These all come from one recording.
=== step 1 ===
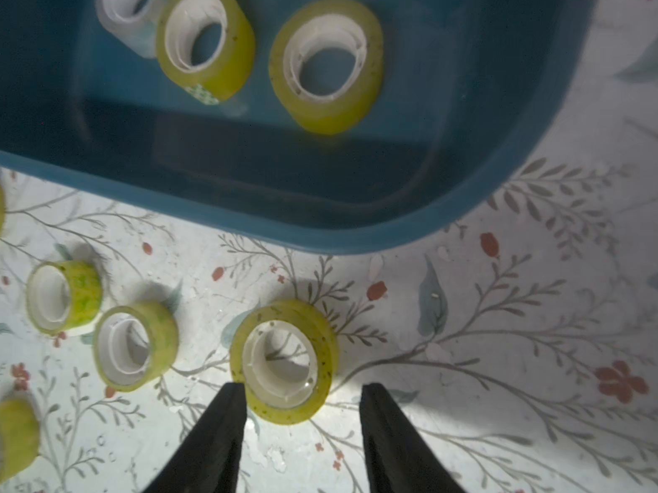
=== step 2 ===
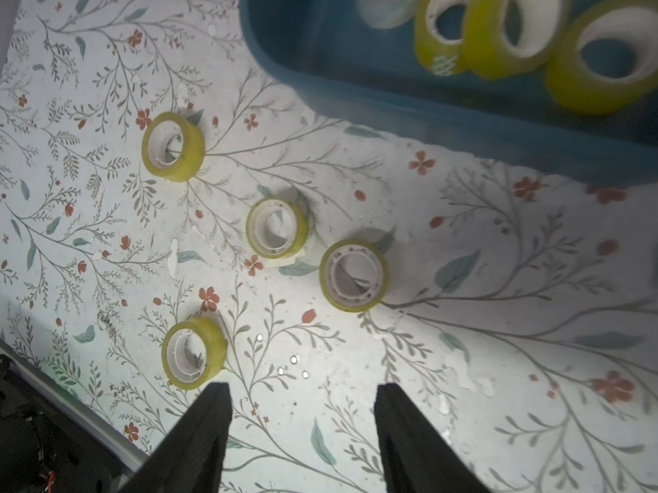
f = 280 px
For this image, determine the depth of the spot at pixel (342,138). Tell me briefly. 0.20 m.
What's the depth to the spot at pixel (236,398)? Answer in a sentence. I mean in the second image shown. I'd say 0.21 m.
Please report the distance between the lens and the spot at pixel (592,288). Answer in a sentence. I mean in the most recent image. I'd say 0.17 m.
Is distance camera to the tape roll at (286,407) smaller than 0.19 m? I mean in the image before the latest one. Yep.
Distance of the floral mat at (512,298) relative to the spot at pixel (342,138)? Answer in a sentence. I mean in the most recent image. That's roughly 0.14 m.
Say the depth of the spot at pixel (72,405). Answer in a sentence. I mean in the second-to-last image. It's about 0.17 m away.
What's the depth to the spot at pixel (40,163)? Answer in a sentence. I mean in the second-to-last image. It's about 0.09 m away.
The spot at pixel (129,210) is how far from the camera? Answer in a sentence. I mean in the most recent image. It's 0.24 m away.
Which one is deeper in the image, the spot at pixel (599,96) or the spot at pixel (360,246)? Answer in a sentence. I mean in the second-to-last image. The spot at pixel (599,96) is further away.
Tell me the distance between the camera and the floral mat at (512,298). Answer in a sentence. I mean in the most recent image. I'd say 0.17 m.
